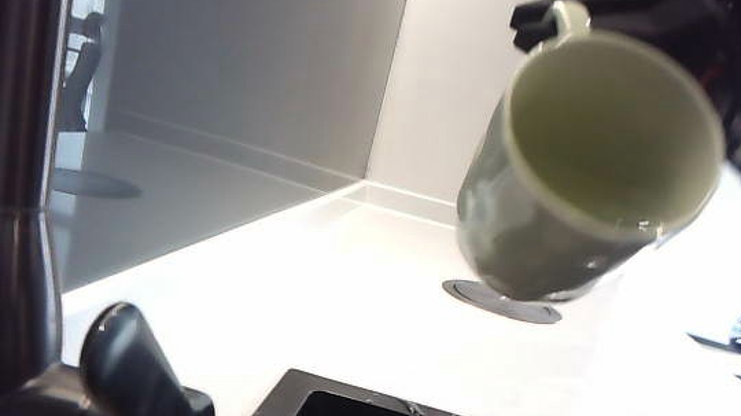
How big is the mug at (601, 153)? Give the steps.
Real size ≈ 12.5 cm
Endpoints: (522, 300), (658, 51)
Size in the image = √((658 - 522)² + (300 - 51)²) = 284 px
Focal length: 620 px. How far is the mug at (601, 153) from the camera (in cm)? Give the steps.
Depth = focal length × real size / size in the image = 620 × 12.5 / 284 = 27.3 cm
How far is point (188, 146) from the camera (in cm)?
51.1
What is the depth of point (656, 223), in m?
0.26
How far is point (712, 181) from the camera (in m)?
0.25
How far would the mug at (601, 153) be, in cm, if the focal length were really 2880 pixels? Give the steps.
Depth = focal length × real size / size in the image = 2880 × 12.5 / 284 = 126.8 cm
